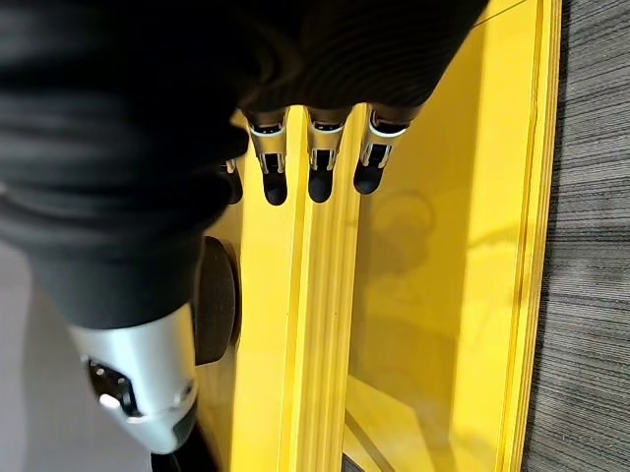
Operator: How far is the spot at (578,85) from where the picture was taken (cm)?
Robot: Roughly 44.4 cm.
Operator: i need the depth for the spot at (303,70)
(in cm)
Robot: I'd estimate 6.8 cm.
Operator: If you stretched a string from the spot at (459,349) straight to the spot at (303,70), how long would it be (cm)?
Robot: Looks like 44.0 cm.
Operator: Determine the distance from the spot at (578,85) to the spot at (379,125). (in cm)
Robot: Somewhere around 52.4 cm.
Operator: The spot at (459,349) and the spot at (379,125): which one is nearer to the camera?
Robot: The spot at (379,125) is the nearer one.
